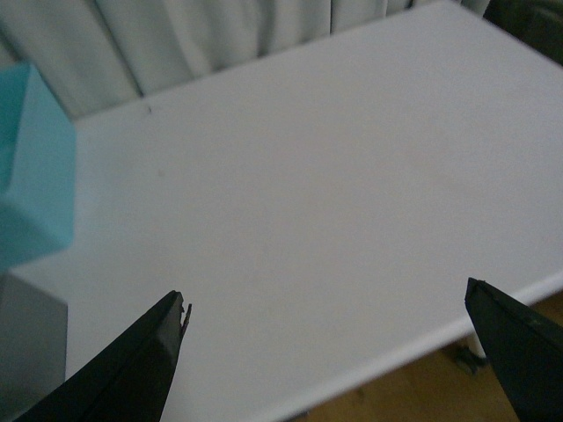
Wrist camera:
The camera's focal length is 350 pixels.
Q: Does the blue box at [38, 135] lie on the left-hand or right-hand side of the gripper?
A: Left
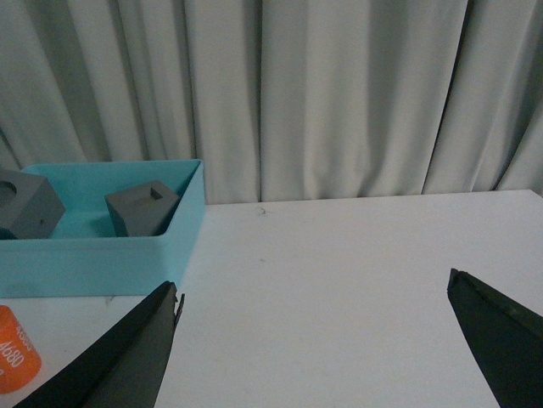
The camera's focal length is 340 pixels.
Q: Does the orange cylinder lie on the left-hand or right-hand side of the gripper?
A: Left
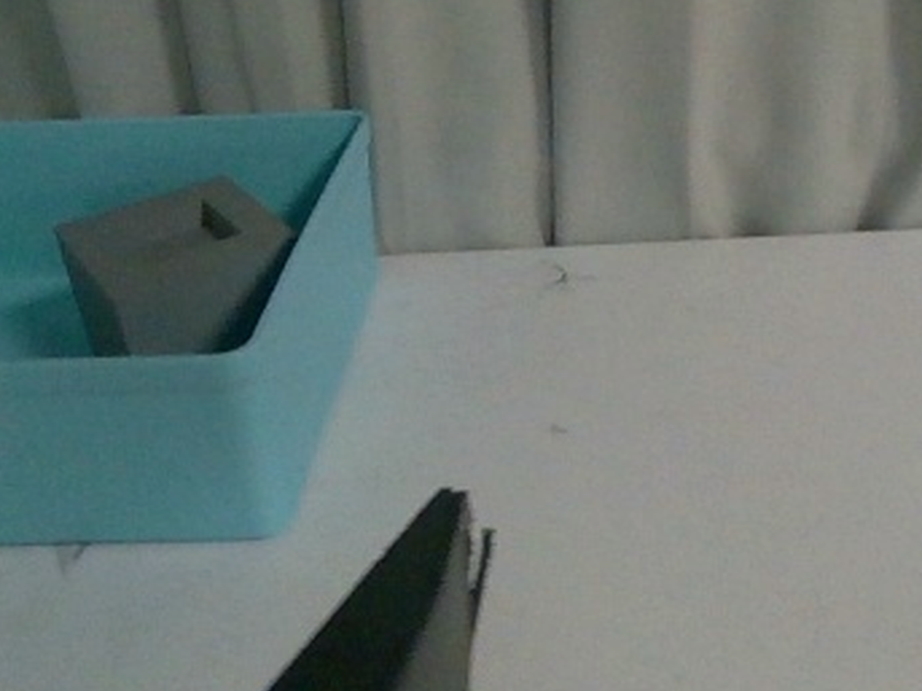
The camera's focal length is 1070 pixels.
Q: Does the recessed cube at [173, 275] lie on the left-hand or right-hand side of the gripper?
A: Left
